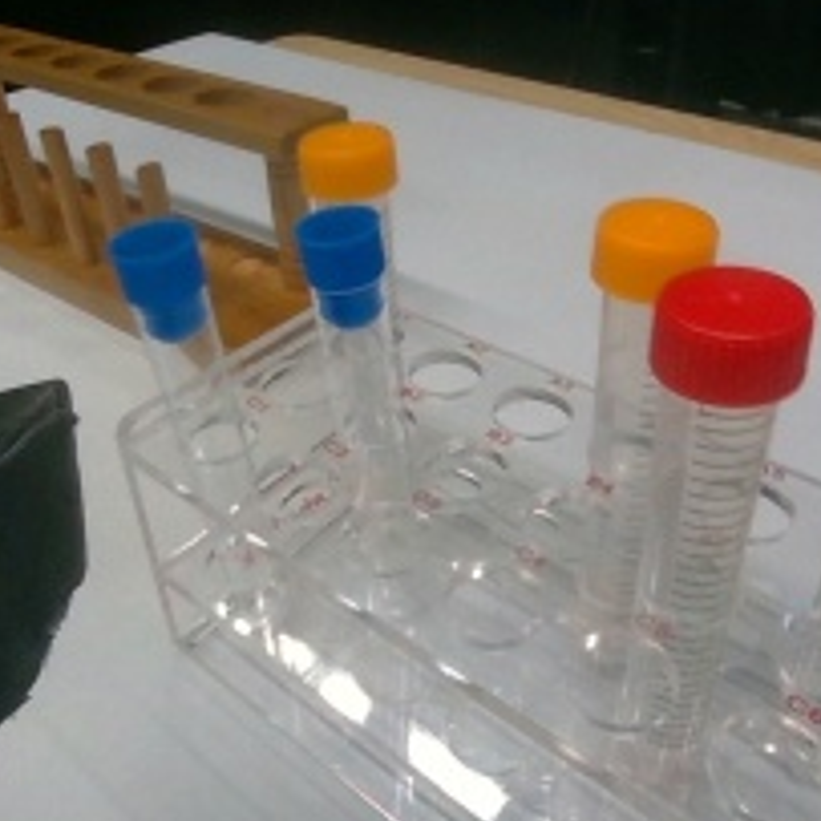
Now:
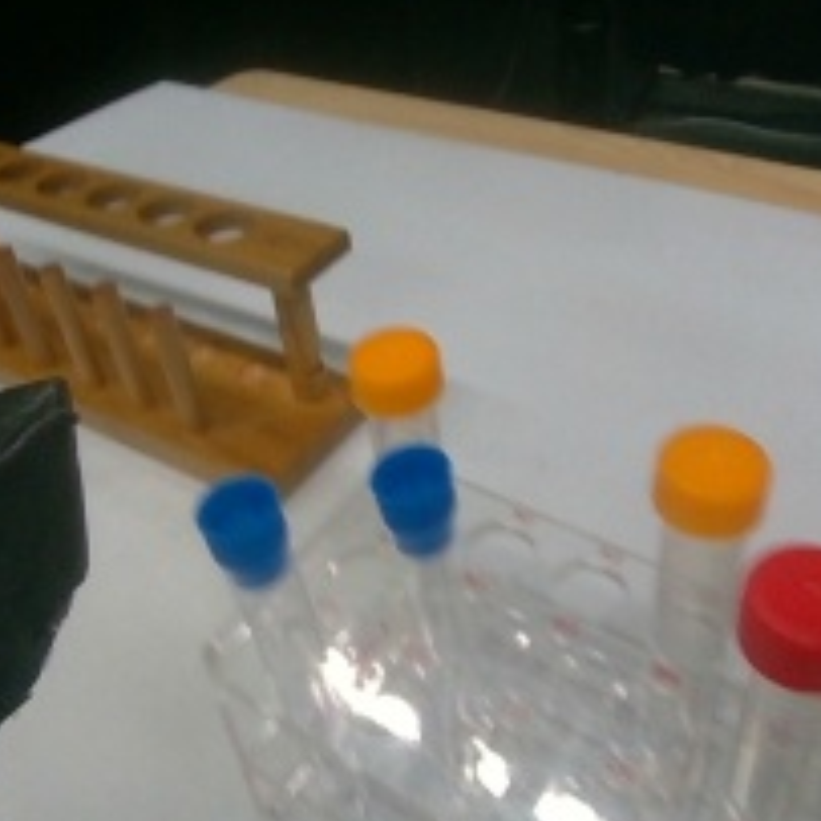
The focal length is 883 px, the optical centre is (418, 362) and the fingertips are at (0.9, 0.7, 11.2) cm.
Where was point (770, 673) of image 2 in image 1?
[679, 386]
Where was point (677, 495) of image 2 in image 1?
[617, 252]
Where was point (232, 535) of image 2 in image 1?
[145, 258]
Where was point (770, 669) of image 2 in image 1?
[679, 380]
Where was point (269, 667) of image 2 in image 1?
[185, 449]
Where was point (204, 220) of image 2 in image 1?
[206, 93]
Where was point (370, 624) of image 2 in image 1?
[300, 456]
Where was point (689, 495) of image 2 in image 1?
[630, 249]
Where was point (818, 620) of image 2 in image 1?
[733, 321]
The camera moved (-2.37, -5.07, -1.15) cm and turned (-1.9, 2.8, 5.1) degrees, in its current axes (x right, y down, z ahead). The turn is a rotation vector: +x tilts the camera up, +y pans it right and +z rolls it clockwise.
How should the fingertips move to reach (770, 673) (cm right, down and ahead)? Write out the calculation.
Match in image 1: (679, 386)
Lens distortion: small
With the camera's turn undone = (679, 386) rotated by (1.9, -2.8, -5.1) degrees = (633, 336)
Disparity in y = 336 - 673 = -337 px
Pixels from centre = 336 - 362 = -26 px
Depth = (focal length * move down - pixels from centre * move ahead) / disparity = (883 * (-5.07) - (-26) * (-1.15)) / (-337) = (-4476.81 - 29.9) / (-337) = -4506.71 / (-337) = 13.4 cm
Right of the camera = (x - centre x) * depth / focal length = (770 - 418) * 13.4 / 883 = 5.3 cm
Down from the camera = (y - centre y) * depth / focal length = (673 - 362) * 13.4 / 883 = 4.7 cm
Offset = (right, down, depth) - fingertips = (5.3, 4.7, 13.4) - (0.9, 0.7, 11.2) = (4.4, 4.0, 2.2) cm
Between the fingers? no
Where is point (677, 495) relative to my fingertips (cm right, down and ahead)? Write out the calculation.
Match in image 1: (617, 252)
Lens distortion: small
With the camera's turn undone = (617, 252) rotated by (1.9, -2.8, -5.1) degrees = (561, 208)
Disparity in y = 208 - 495 = -287 px
Pixels from centre = 208 - 362 = -154 px
Depth = (focal length * move down - pixels from centre * move ahead) / disparity = (883 * (-5.07) - (-154) * (-1.15)) / (-287) = (-4476.81 - 177.1) / (-287) = -4653.91 / (-287) = 16.2 cm
Right of the camera = (x - centre x) * depth / focal length = (677 - 418) * 16.2 / 883 = 4.8 cm
Down from the camera = (y - centre y) * depth / focal length = (495 - 362) * 16.2 / 883 = 2.4 cm
Offset = (right, down, depth) - fingertips = (4.8, 2.4, 16.2) - (0.9, 0.7, 11.2) = (3.9, 1.7, 5.0) cm
Between the fingers? no
